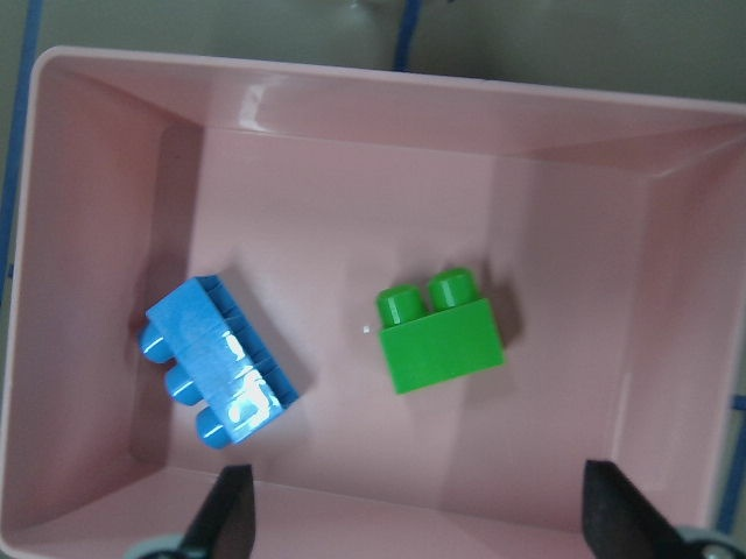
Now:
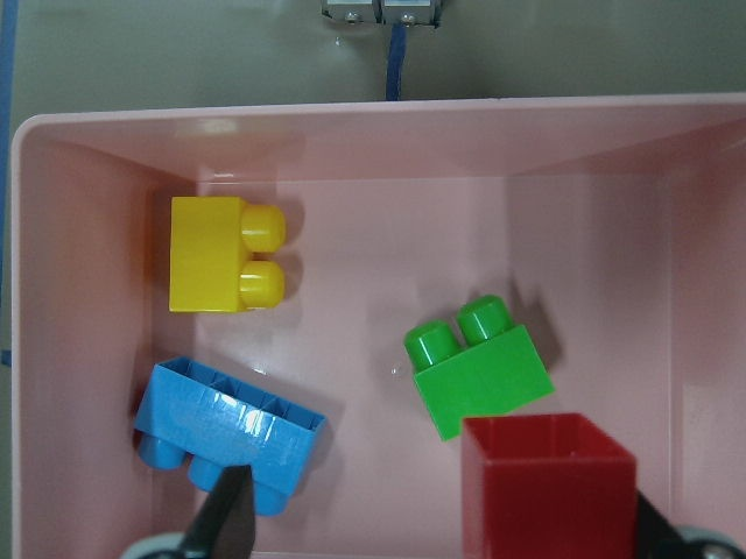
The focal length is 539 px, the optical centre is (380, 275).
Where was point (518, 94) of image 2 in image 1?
[518, 79]
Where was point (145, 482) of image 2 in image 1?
[129, 395]
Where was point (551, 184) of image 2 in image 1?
[537, 170]
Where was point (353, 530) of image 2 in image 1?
[311, 464]
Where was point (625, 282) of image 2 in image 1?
[592, 272]
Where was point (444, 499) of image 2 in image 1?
[396, 448]
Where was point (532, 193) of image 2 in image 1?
[517, 177]
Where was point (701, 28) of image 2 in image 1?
[706, 34]
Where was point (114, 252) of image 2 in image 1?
[121, 182]
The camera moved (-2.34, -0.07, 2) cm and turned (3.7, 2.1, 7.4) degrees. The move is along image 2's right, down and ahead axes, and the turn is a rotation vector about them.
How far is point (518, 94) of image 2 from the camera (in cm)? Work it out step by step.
Same point in image 1: (518, 79)
Lens distortion: small
Corrected for the turn = (518, 79) rotated by (-3.7, -2.1, -7.4) degrees = (471, 105)
Shift in x = 471 − 518 = -47 px
Pixels from centre = 471 − 380 = 91 px
Depth = (focal length × move right − pixels from centre × move ahead) / shift = (539 × (-2.34) − 91 × 2) / (-47) = (-1261.26 − 182) / (-47) = -1443.26 / (-47) = 30.7 cm
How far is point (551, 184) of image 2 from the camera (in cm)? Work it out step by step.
Same point in image 1: (537, 170)
Lens distortion: small
Corrected for the turn = (537, 170) rotated by (-3.7, -2.1, -7.4) degrees = (502, 189)
Shift in x = 502 − 551 = -49 px
Pixels from centre = 502 − 380 = 122 px
Depth = (focal length × move right − pixels from centre × move ahead) / shift = (539 × (-2.34) − 122 × 2) / (-49) = (-1261.26 − 244) / (-49) = -1505.26 / (-49) = 30.7 cm
